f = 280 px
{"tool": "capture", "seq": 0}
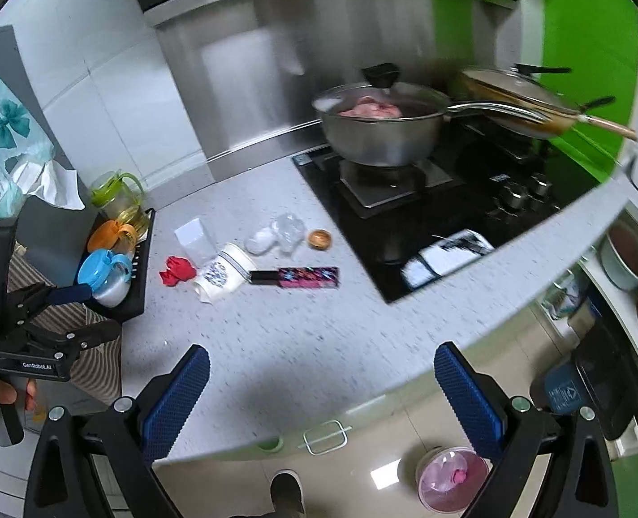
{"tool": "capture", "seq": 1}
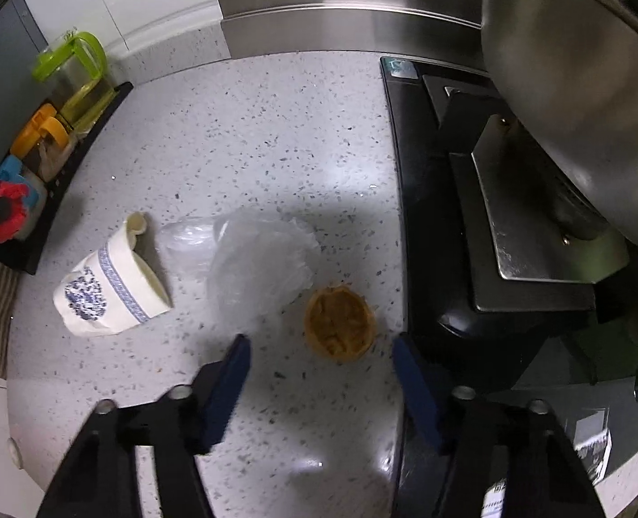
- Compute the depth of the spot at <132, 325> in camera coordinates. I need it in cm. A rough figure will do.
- 15cm or so.
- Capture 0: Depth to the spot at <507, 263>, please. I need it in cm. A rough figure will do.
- Maybe 34cm.
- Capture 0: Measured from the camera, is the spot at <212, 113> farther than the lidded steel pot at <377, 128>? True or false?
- true
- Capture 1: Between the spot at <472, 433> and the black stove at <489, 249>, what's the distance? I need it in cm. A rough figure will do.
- Approximately 12cm.
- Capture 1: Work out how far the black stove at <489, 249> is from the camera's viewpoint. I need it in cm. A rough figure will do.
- 14cm, roughly.
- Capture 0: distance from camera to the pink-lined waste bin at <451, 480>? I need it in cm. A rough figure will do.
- About 60cm from the camera.
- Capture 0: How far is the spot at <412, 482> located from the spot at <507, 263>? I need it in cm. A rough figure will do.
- About 86cm.
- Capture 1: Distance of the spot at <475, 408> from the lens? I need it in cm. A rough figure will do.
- I'd estimate 6cm.
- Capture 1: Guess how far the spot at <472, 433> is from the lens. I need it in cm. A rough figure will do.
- That's 5cm.
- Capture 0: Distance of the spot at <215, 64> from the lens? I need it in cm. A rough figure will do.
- It's roughly 42cm from the lens.
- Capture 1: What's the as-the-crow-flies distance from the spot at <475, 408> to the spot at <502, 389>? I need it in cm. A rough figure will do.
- roughly 8cm
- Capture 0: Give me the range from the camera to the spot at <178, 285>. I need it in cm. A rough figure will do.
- Approximately 41cm.
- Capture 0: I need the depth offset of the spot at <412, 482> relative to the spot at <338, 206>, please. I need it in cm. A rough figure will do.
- By about 24cm.
